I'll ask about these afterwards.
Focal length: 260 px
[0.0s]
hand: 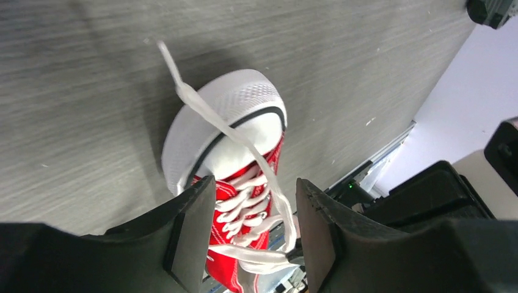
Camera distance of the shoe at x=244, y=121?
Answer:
about 13.3 centimetres
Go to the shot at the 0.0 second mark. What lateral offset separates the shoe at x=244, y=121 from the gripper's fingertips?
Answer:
left 0.4 centimetres
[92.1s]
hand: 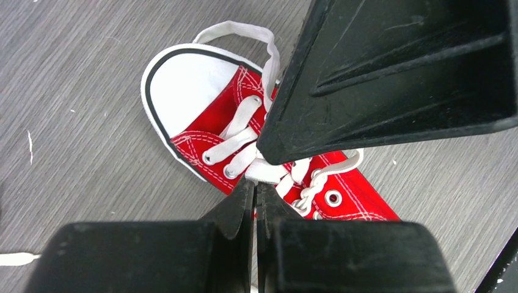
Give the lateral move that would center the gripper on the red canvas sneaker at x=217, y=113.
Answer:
left 2.4 centimetres
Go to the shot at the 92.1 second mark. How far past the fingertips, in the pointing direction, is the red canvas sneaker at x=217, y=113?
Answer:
about 4.5 centimetres
